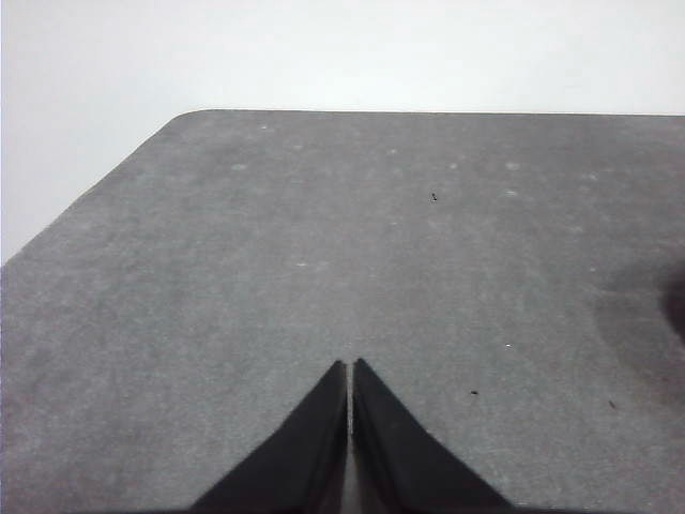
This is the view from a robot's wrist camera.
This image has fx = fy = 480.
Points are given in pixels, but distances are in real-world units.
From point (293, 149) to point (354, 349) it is 34.7cm.
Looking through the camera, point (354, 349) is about 29.4cm away.
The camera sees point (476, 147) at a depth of 58.7cm.
